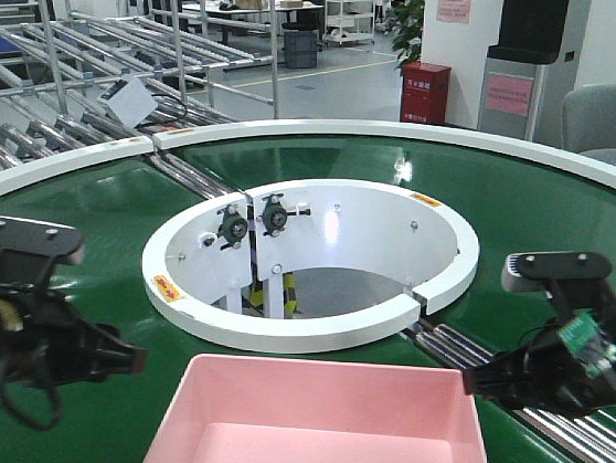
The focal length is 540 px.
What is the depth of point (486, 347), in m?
0.837
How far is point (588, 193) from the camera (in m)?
1.404
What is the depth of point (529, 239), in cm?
113.4
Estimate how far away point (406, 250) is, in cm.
127.1
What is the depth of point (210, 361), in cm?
64.6
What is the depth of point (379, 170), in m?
1.498
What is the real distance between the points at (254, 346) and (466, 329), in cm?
33.9
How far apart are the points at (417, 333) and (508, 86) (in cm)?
279.7
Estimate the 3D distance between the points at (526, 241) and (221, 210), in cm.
65.1
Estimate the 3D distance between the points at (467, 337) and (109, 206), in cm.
90.5
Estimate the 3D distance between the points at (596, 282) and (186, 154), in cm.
144.2
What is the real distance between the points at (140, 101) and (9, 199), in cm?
85.0
